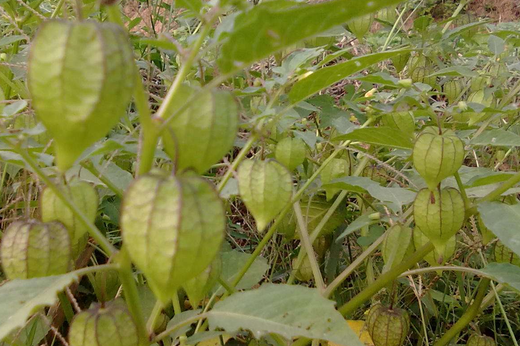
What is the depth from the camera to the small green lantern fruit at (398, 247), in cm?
27.2
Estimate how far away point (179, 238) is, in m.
0.130
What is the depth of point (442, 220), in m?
0.216
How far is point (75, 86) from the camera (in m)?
0.120
